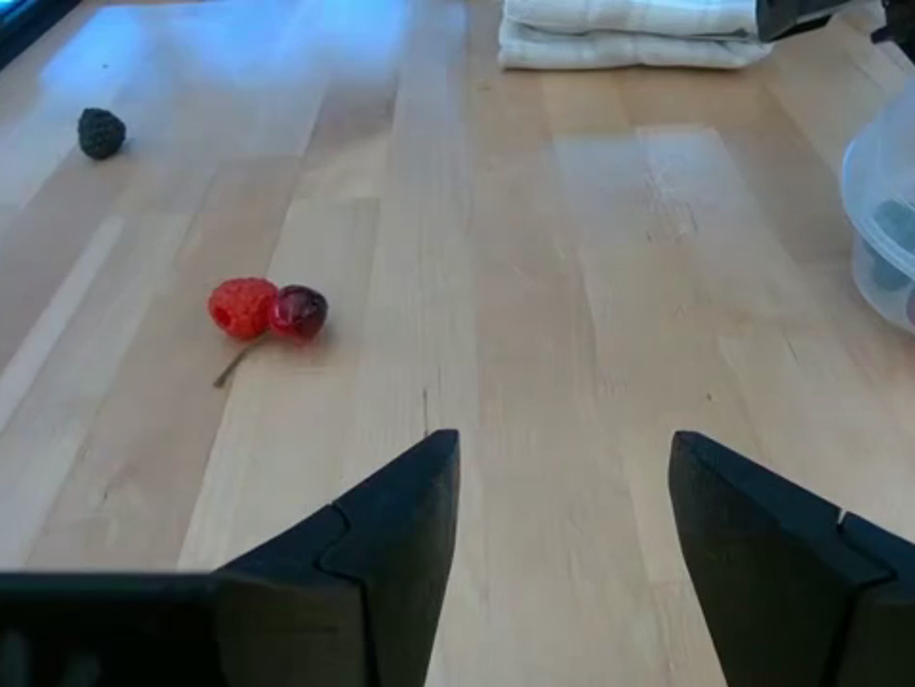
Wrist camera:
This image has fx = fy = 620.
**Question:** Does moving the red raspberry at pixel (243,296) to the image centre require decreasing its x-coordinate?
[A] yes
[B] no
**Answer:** B

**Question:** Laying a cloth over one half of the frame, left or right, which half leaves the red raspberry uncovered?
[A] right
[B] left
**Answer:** A

